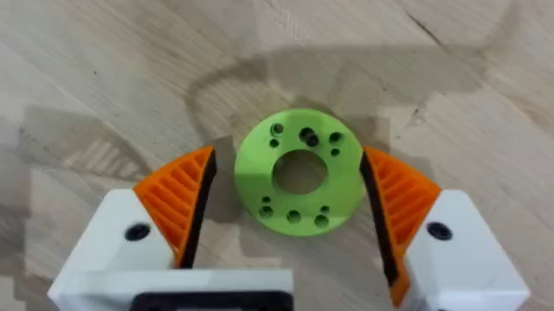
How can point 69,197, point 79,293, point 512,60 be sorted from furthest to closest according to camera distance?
point 69,197 > point 512,60 > point 79,293

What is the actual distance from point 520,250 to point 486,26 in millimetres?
164

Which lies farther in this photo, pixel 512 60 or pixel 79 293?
pixel 512 60

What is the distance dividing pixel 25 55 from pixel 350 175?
0.243 m

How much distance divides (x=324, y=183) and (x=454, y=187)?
95 mm

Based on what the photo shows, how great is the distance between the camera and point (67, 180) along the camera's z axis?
23.9 cm

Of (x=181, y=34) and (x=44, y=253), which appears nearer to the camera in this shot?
(x=181, y=34)

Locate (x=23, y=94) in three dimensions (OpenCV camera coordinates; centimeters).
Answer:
(-18.6, -4.1, 22.9)

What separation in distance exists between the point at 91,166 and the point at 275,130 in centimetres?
14.3

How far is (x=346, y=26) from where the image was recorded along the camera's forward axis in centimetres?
21.4

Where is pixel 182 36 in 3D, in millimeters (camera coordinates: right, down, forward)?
(-68, -79, 219)

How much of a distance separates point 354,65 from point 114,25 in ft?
0.552

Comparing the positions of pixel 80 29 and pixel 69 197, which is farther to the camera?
pixel 69 197

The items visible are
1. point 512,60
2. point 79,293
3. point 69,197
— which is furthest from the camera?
point 69,197

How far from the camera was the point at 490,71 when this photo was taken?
21.5cm

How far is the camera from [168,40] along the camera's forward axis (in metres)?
0.219

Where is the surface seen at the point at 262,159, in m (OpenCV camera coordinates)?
(-0.012, 0.006, 0.212)

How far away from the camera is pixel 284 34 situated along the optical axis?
216mm

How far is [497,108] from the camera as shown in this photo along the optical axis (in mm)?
219

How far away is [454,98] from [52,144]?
0.956 feet

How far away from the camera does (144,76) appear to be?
224 mm

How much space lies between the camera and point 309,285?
0.245m

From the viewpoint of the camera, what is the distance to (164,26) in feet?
0.716
